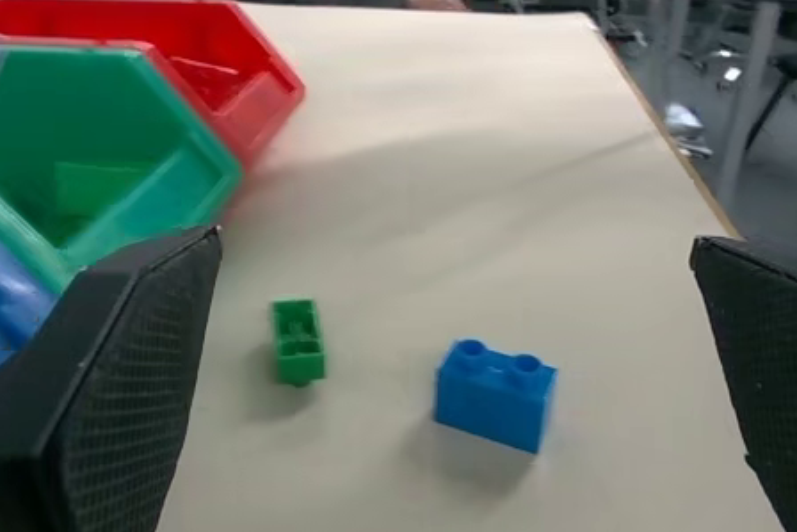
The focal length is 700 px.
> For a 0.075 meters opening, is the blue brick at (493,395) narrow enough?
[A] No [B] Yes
B
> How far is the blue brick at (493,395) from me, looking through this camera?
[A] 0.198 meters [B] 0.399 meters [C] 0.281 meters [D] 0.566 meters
A
